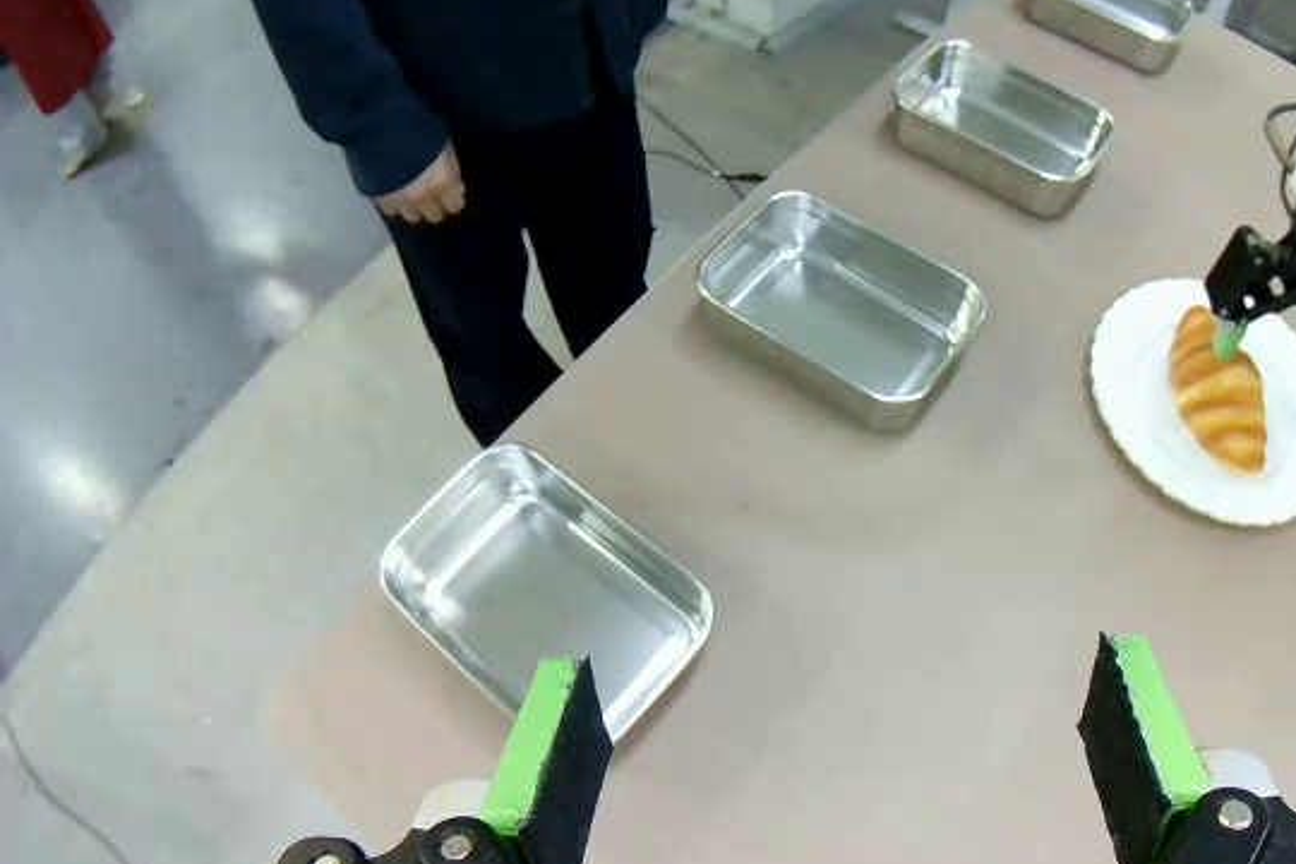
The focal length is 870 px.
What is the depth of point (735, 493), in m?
0.57
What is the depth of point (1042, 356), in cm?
63.6
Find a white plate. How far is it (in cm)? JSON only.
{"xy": [1129, 366], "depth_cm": 62.0}
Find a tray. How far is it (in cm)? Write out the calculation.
Location: (514, 570)
Edge pixels: (472, 678), (615, 516)
Span in pixels = √((615 - 472)² + (678 - 516)²) = 216 px
True span ≈ 12.8 cm
Depth = focal length × true span / span in pixels = 870 × 12.8 / 216 = 51.6 cm
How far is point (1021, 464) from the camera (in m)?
0.59
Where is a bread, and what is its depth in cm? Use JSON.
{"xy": [1218, 392], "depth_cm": 57.9}
